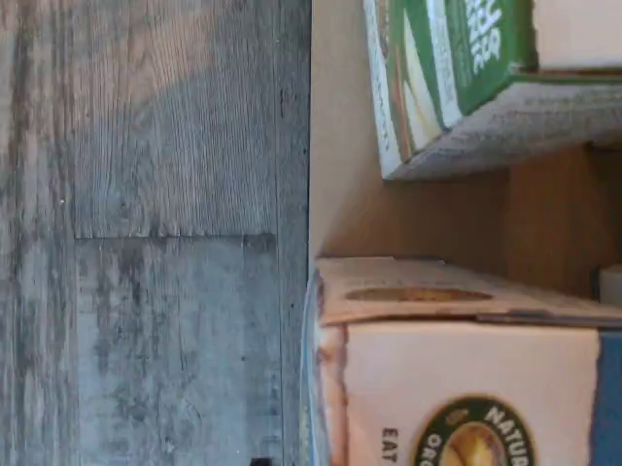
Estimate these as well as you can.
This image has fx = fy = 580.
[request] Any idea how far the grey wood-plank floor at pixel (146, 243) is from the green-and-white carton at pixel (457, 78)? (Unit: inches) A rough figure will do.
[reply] Straight line: 12 inches.
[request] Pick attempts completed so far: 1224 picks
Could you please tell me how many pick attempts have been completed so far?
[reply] 1224 picks
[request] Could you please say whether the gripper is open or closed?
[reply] I can't tell, because the gripper's fingers aren't clearly visible in the picture.
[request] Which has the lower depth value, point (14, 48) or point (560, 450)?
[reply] That's point (560, 450).
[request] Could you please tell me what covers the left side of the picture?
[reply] It is a grey, weathered-looking wood-plank floor.
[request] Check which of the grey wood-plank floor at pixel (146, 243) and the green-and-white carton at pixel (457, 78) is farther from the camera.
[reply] The more distant is the grey wood-plank floor.
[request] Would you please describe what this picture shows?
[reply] The picture looks down on printed food cartons on a brown cardboard-like surface at the right, beside grey wood planks on the left.
